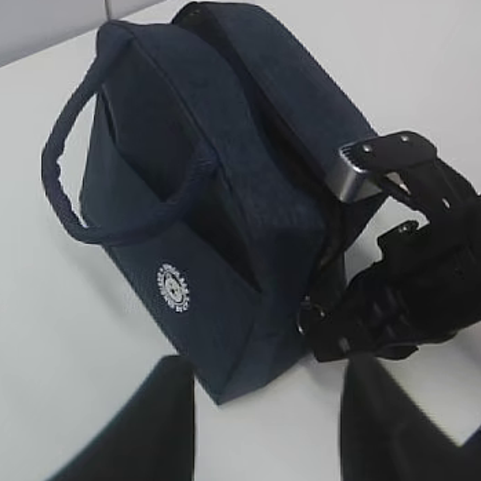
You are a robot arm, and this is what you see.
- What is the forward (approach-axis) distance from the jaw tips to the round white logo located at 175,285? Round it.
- Around 12 inches
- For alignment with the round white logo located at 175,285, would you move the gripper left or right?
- Left
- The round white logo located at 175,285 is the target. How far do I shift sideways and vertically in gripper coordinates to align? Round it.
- 2 inches to the left, 5 inches down
